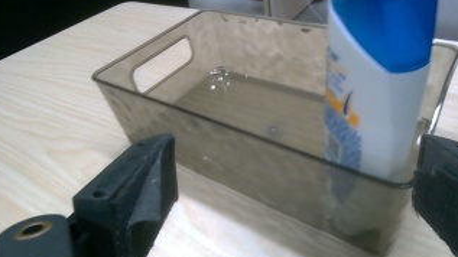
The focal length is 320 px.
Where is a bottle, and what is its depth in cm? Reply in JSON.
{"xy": [383, 0], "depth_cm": 11.1}
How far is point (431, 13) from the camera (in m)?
0.11
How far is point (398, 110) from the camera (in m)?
0.13
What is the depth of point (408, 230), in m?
0.21
